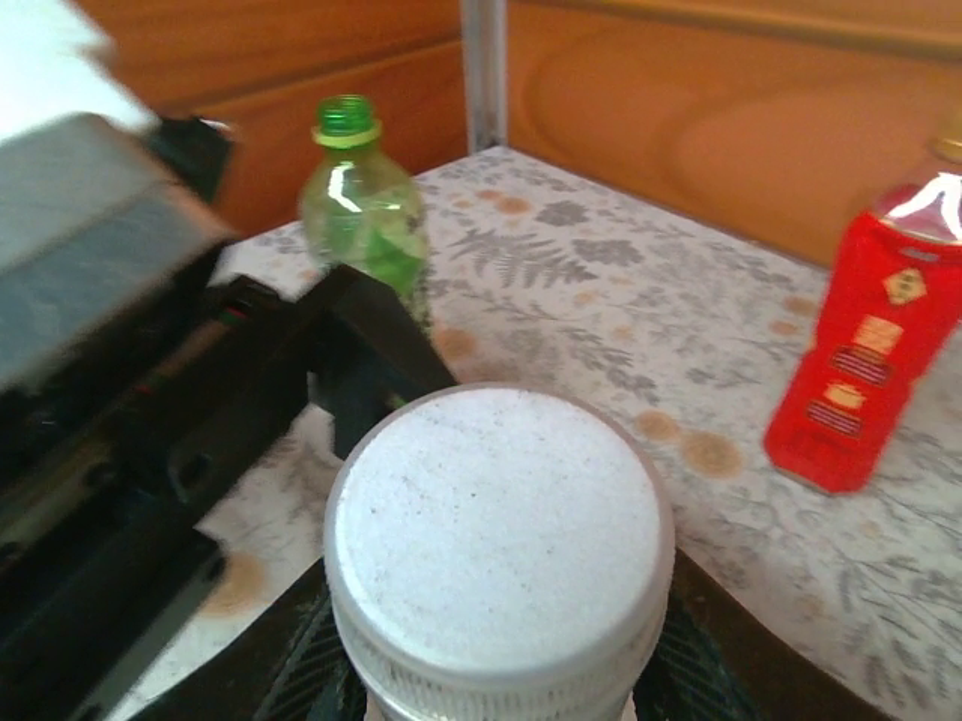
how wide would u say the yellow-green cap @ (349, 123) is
~2.8 cm
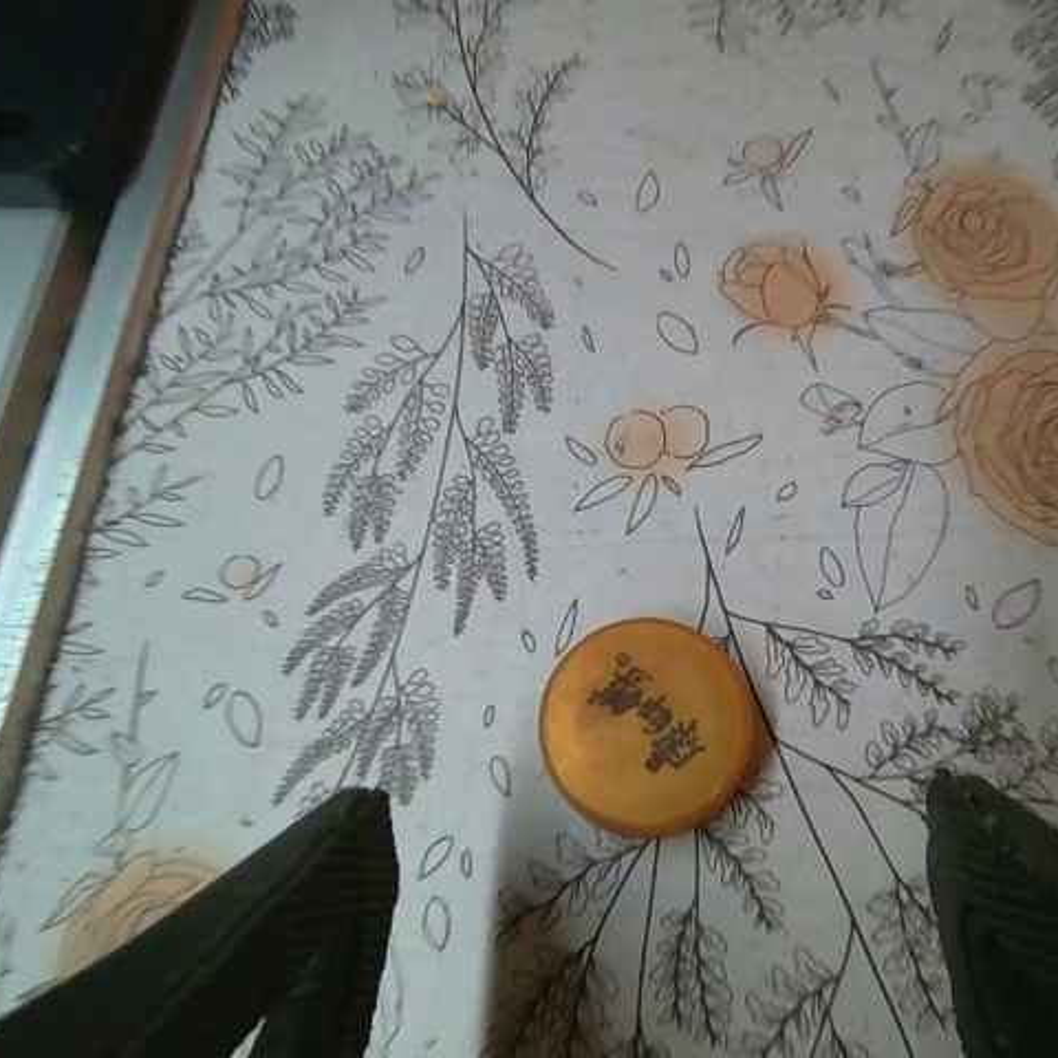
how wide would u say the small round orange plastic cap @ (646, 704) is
~2.9 cm
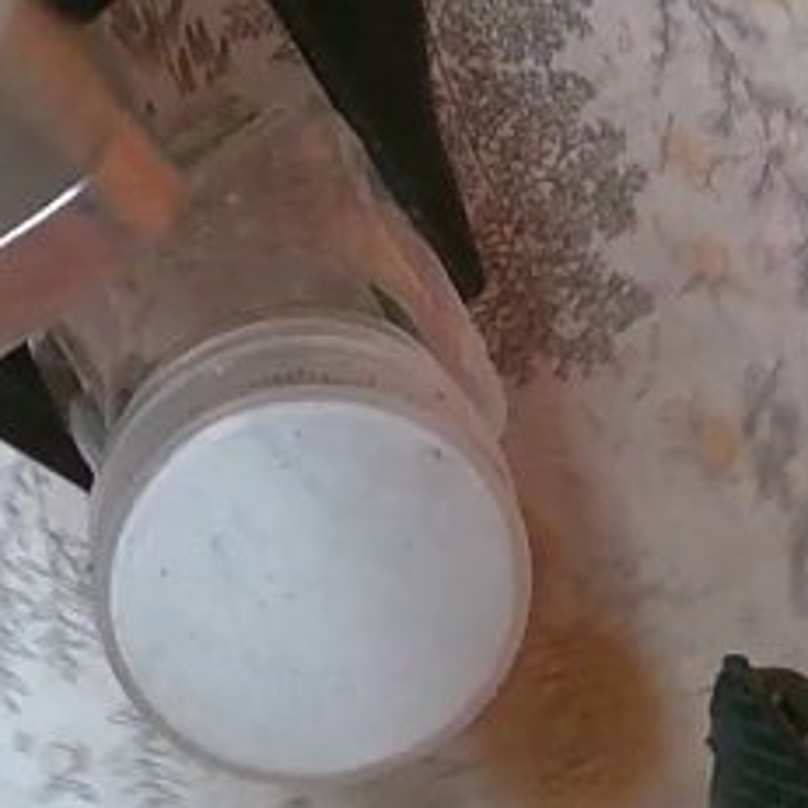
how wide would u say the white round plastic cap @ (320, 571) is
~3.7 cm
